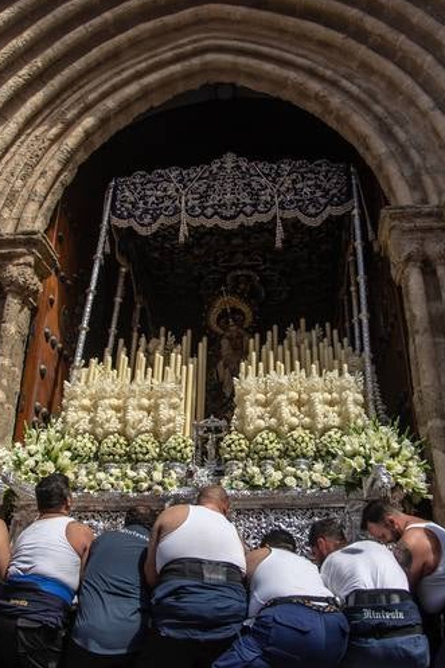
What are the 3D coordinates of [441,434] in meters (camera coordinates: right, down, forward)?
(1.83, 0.84, 5.61)

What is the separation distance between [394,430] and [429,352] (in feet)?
2.90

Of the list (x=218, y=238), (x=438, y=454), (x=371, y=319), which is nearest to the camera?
(x=438, y=454)

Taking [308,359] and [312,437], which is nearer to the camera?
[312,437]

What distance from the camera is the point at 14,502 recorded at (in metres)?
5.47

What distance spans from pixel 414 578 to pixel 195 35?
7.29 m

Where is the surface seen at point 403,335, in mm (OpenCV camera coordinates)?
(1768, 16, 6566)

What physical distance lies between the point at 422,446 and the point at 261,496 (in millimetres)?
1537

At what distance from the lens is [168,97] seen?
338 inches

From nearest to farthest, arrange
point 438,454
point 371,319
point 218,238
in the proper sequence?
point 438,454 → point 371,319 → point 218,238

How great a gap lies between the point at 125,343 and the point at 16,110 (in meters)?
3.65

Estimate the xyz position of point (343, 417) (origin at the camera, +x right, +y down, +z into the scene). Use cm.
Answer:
(106, 73, 590)

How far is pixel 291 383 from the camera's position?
6.17 metres

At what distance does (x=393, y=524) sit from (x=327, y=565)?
415mm

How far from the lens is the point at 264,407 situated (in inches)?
241

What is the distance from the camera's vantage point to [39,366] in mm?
7008

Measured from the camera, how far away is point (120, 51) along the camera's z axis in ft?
27.7

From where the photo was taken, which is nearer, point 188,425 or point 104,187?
point 188,425

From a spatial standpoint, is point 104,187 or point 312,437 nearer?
point 312,437

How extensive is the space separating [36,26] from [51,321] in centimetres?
352

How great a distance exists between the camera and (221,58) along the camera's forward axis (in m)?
8.41

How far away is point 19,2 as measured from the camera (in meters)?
8.03

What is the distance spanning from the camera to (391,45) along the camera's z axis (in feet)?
24.7
